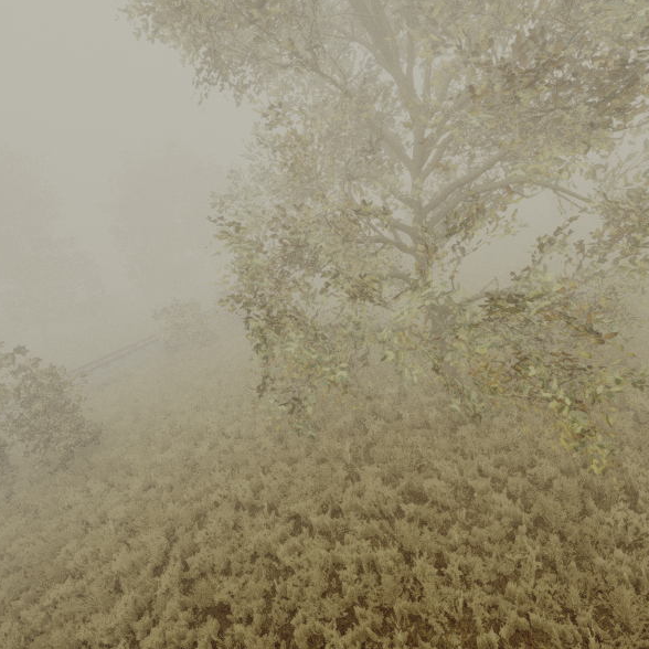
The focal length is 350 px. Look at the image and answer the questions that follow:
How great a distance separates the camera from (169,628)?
20.9 ft

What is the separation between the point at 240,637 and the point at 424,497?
4316 millimetres

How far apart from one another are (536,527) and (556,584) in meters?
1.34

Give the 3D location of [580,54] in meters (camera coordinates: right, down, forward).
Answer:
(4.06, -4.29, 5.64)

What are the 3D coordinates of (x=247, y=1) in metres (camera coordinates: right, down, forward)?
(-1.19, -5.02, 5.46)

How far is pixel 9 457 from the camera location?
43.5ft

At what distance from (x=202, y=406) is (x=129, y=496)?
458cm

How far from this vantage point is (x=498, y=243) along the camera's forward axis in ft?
81.9

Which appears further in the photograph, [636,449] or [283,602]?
[636,449]

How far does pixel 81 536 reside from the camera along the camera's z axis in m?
9.16

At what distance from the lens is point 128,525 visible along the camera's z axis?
29.8 ft

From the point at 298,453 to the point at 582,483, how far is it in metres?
6.26

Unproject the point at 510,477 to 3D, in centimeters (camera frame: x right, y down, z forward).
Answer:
(384, 316, 734)

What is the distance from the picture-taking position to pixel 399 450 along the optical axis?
27.1 feet

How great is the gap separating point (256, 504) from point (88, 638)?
3718mm

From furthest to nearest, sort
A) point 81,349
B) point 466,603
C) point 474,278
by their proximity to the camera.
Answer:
point 81,349, point 474,278, point 466,603

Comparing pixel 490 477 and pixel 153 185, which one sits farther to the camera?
pixel 153 185

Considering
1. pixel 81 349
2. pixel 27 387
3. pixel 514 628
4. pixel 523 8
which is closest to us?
pixel 514 628

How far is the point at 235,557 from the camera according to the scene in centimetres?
743

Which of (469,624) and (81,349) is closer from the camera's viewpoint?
(469,624)

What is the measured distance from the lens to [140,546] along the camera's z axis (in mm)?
8245

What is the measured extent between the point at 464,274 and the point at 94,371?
22.0m

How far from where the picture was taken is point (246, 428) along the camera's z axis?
11.2 meters
